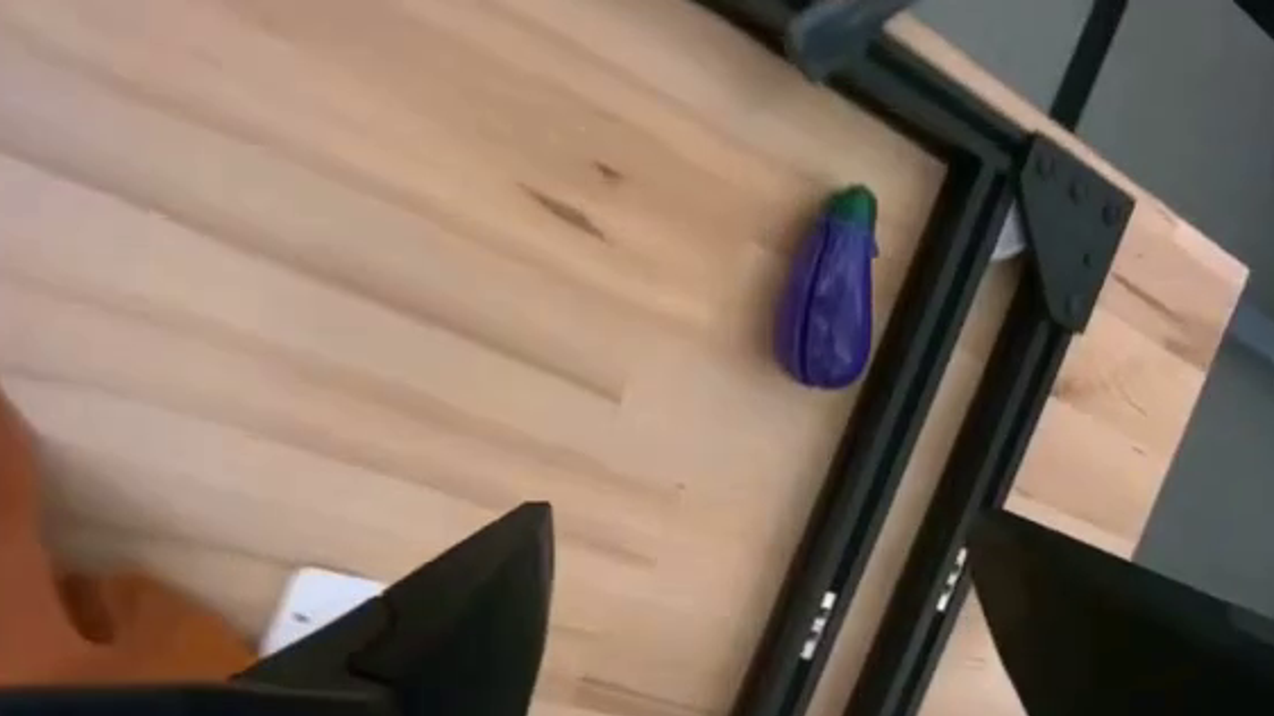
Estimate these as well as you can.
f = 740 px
Sliding the orange cloth near (66, 631) over to the purple eggplant would move it in the image in this vertical direction: up.
To reach the orange cloth near (66, 631), the purple eggplant would have to move horizontally in the image, toward the left.
